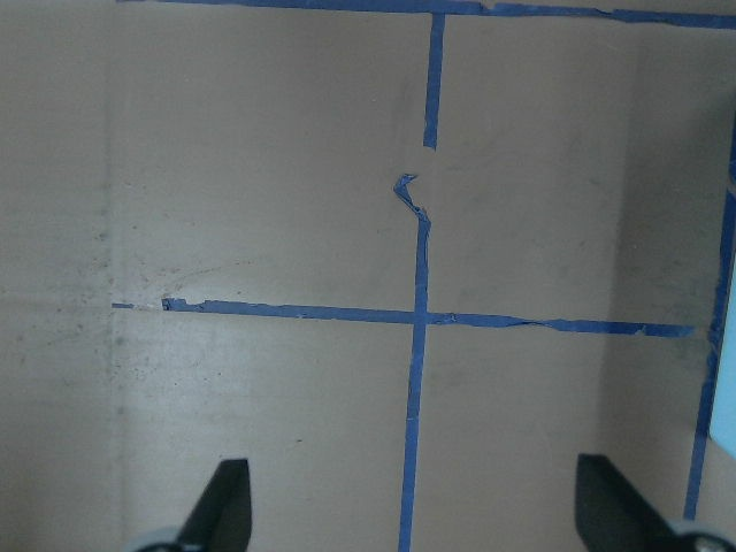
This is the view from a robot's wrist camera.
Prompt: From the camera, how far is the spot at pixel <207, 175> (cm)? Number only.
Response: 41.9

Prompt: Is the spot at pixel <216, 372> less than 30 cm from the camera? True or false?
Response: false

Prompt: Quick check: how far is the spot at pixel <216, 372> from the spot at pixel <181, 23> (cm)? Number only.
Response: 27.5

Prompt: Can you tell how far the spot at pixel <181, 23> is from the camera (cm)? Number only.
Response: 40.5

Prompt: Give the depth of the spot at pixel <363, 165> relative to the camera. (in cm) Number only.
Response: 41.6

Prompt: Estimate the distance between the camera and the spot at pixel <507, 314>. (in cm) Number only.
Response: 42.9

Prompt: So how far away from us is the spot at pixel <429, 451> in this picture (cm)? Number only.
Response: 44.4

